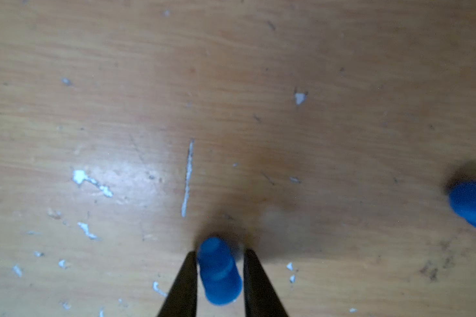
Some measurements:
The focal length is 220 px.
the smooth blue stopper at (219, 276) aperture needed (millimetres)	14
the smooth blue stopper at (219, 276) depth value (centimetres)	8.0
